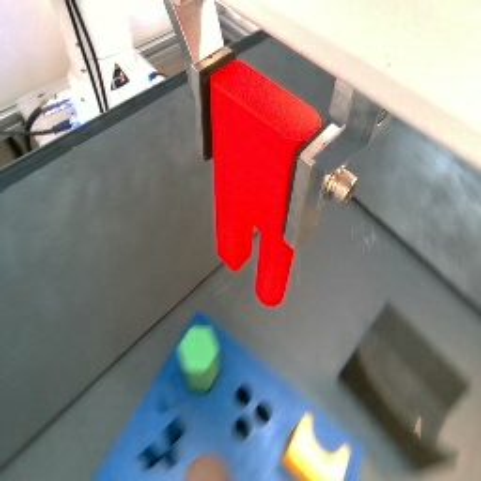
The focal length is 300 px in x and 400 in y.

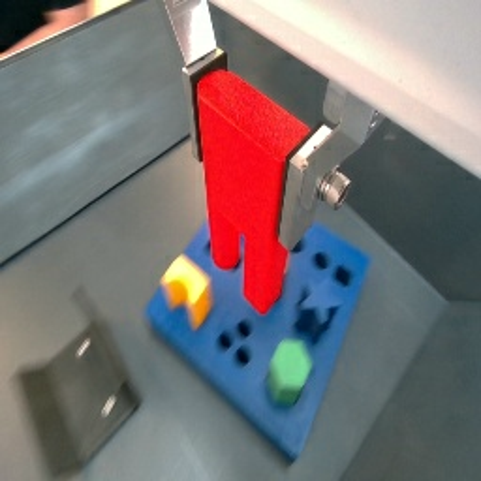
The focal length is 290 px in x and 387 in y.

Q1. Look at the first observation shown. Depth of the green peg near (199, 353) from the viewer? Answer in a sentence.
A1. The range from the camera to the green peg near (199, 353) is 31 centimetres.

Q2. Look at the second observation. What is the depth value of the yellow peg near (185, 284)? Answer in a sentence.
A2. Seen from the camera, the yellow peg near (185, 284) lies at a depth of 35 centimetres.

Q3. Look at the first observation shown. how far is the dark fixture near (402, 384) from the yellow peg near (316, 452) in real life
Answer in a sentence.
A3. In the real scene, the yellow peg near (316, 452) and the dark fixture near (402, 384) are separated by 19 centimetres, point to point.

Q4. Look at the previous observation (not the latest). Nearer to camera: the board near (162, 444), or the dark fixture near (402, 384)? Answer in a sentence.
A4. When the board near (162, 444) and the dark fixture near (402, 384) are compared by distance to the camera, the closer is the board.

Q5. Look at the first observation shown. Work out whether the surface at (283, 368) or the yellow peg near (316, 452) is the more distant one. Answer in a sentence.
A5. Comparing the yellow peg near (316, 452) and the surface at (283, 368), the more distant object is the surface at (283, 368).

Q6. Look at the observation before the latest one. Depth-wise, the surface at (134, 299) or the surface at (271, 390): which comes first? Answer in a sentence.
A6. Between the surface at (134, 299) and the surface at (271, 390), the one that comes first in depth is the surface at (271, 390).

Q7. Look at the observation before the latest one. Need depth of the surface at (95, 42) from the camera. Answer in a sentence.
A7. The surface at (95, 42) has a depth from the camera of 46 centimetres.

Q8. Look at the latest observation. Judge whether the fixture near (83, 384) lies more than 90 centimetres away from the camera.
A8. No.

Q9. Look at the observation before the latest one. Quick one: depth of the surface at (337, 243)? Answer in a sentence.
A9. The distance between the lens and the surface at (337, 243) is 50 centimetres.

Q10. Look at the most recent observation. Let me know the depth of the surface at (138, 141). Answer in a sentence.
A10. The camera sees the surface at (138, 141) at a depth of 56 centimetres.

